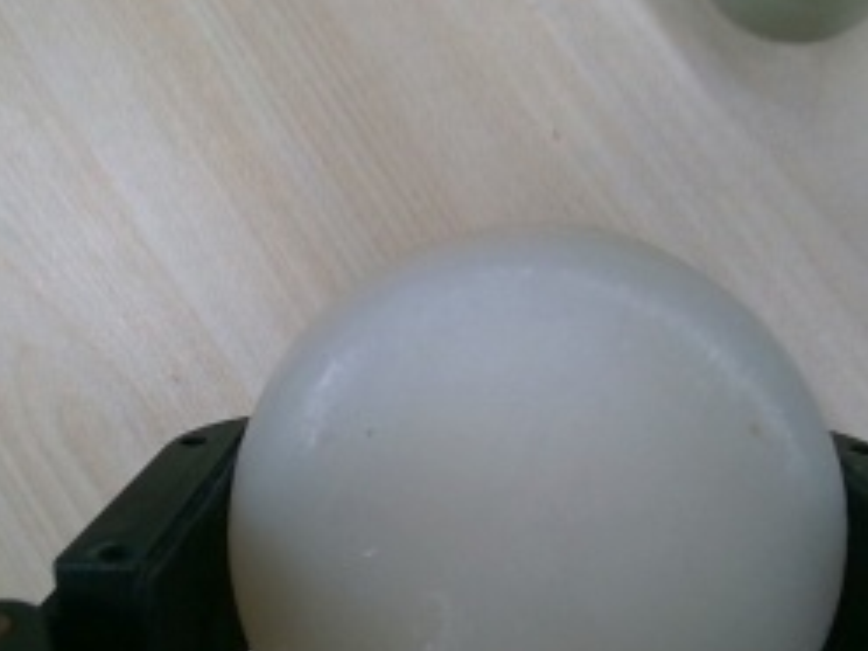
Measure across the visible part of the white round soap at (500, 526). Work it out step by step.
Real span ≈ 6.2 cm
Edge pixels: (232, 526), (845, 526)
Span in the image = 845 − 232 = 613 px
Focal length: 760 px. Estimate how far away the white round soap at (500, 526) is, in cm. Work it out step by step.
Distance from the camera = focal length × real span ÷ span in the image = 760 × 6.2 ÷ 613 = 7.7 cm
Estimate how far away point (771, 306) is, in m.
0.15
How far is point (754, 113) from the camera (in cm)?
15.2
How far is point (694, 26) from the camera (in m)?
0.15
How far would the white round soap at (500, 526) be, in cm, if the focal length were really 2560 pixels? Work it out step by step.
Distance from the camera = focal length × real span ÷ span in the image = 2560 × 6.2 ÷ 613 = 25.9 cm
